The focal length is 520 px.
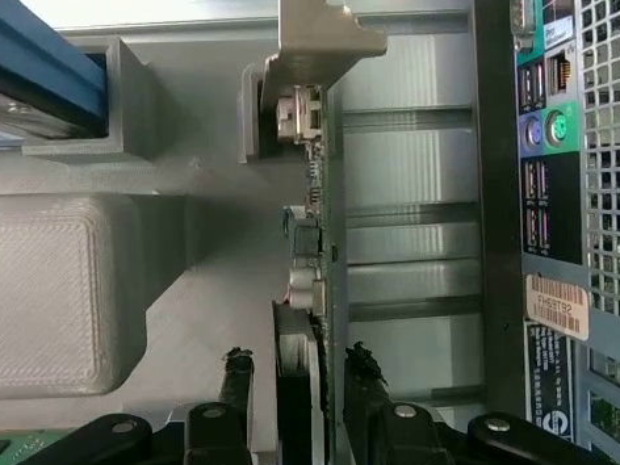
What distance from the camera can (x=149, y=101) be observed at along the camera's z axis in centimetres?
19.5

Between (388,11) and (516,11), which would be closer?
(516,11)

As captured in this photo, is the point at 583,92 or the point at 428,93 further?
the point at 428,93

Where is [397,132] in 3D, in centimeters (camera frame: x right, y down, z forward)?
(3.6, -4.2, 21.8)

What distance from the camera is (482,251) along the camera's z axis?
21.1 centimetres

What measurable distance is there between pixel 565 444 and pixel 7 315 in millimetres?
95

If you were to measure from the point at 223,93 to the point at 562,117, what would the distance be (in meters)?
0.124

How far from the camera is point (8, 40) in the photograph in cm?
10.2

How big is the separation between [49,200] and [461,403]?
0.204 meters

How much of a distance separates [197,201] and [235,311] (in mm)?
48

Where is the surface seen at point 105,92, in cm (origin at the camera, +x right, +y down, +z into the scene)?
(-6.7, -4.6, 16.4)

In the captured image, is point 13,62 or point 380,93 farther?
point 380,93

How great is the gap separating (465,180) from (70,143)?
155 millimetres

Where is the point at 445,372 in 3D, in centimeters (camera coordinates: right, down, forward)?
(5.8, 6.0, 22.7)

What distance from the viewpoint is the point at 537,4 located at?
18.3cm

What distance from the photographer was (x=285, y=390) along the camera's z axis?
138 millimetres

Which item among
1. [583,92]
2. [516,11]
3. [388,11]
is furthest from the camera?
[388,11]

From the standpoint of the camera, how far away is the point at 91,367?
0.069 metres

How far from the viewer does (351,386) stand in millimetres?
137

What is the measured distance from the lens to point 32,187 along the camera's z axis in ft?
0.652

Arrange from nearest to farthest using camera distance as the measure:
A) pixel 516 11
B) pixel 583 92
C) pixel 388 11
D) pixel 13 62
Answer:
pixel 13 62 → pixel 583 92 → pixel 516 11 → pixel 388 11

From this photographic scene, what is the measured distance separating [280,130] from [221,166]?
6.4 cm

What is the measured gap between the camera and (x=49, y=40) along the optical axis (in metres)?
0.122
